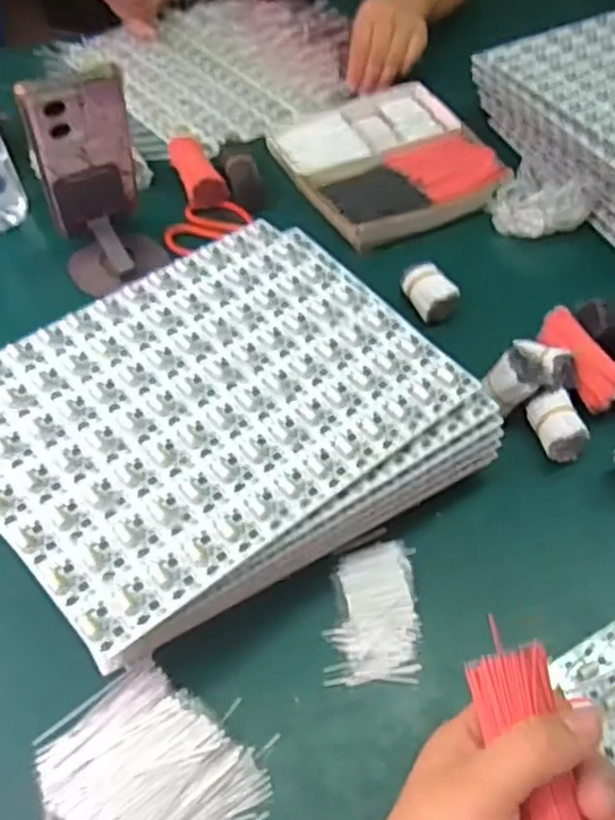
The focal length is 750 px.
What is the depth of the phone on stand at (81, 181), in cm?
61.8
